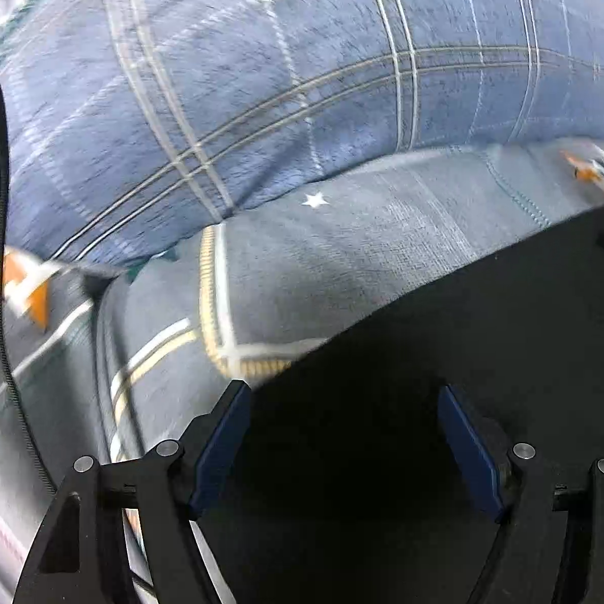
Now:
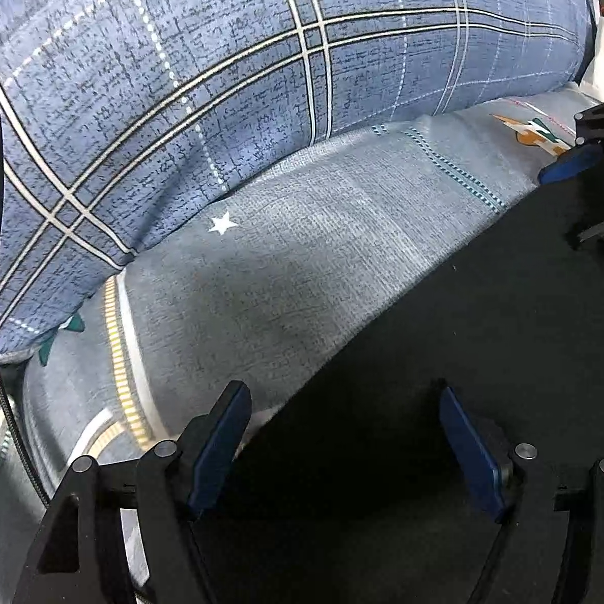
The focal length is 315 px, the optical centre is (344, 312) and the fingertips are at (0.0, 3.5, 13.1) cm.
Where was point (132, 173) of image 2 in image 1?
[250, 143]
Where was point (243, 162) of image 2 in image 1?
[339, 155]
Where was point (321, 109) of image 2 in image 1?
[407, 123]
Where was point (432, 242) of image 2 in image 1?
[482, 241]
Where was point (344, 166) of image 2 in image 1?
[420, 173]
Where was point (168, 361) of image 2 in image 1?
[250, 291]
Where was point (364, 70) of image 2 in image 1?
[445, 96]
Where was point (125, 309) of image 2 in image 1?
[219, 251]
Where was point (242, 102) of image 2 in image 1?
[344, 106]
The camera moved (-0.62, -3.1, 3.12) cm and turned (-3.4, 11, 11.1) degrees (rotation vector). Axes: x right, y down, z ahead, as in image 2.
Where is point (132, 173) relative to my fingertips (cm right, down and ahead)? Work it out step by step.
Same point in image 1: (250, 143)
Lens distortion: too large to triangulate
Depth by eye: about 11.9 cm
Right of the camera: about -10.5 cm
Down from the camera: about -6.9 cm
Offset = (right, down, depth) - fingertips = (-10.5, -6.9, 11.9) - (0.0, 3.5, 13.1) = (-10.5, -10.4, -1.2) cm
Would closing now pinch that exact spot? no
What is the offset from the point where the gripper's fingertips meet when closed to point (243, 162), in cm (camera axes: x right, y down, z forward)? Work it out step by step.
Same point in image 1: (339, 155)
Lens distortion: large, but it has little effect on this depth
With the camera's turn undone = (339, 155) rotated by (3.4, -11, -11.1) degrees = (242, 136)
Disparity in y = 136 - 162 = -26 px
Pixels from centre = 136 - 312 = -176 px
Depth = (focal length * move down - pixels from centre * move ahead) / disparity = (315 * (-3.1) - (-176) * 3.12) / (-26) = (-976.5 - (-549.12)) / (-26) = -427.38 / (-26) = 16.4 cm
Right of the camera: about -5.9 cm
Down from the camera: about -8.9 cm
Offset = (right, down, depth) - fingertips = (-5.9, -8.9, 16.4) - (0.0, 3.5, 13.1) = (-5.9, -12.4, 3.3) cm
Would closing now pinch that exact spot? no
